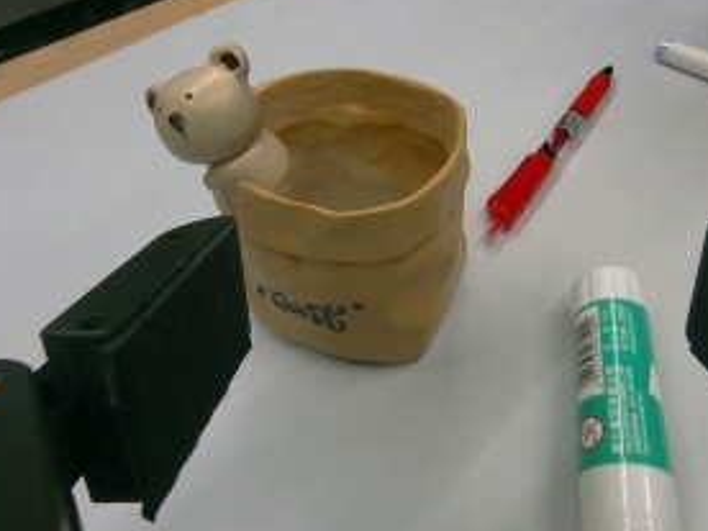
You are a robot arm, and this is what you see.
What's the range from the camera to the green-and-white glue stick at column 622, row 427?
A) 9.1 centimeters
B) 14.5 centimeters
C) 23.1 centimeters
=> B
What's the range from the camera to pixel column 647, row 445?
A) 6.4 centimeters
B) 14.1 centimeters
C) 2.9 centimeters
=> B
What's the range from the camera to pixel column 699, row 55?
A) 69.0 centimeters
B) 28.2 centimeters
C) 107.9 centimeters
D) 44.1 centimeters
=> B
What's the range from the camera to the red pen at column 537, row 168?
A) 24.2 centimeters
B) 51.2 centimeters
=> A
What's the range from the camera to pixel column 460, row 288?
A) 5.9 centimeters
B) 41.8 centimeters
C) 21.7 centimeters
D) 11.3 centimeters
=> C
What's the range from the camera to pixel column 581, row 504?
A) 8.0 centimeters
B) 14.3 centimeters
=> B
